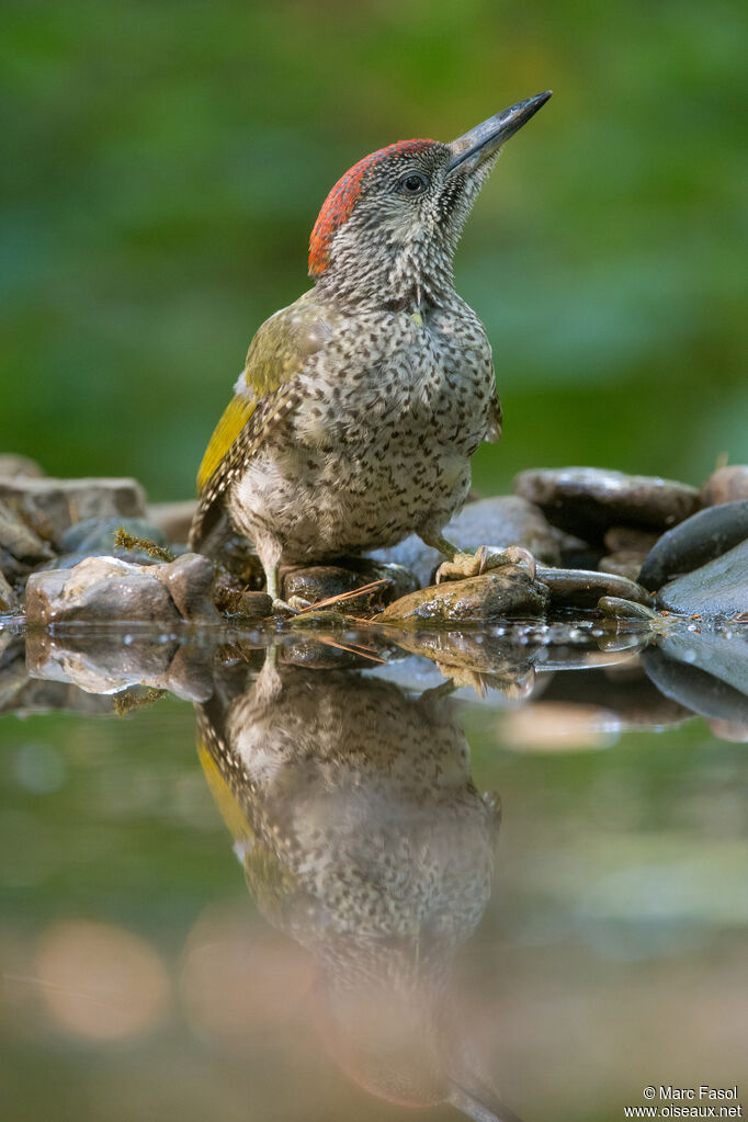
<question>depth from camera for the woodpecker at x=369, y=374
(Unit: centimetres)</question>
<answer>Approximately 71.5 centimetres</answer>
<question>the depth at the wet stone at x=125, y=591 in centimetres?</question>
<answer>Approximately 71.1 centimetres</answer>
<question>Distance between the wet stone at x=125, y=591 and the pebble at x=605, y=499 please
(Unit: centimetres)</question>
<answer>Approximately 27.5 centimetres</answer>
<question>the depth at pixel x=448, y=930 in centimetres?</question>
<answer>Approximately 40.4 centimetres</answer>
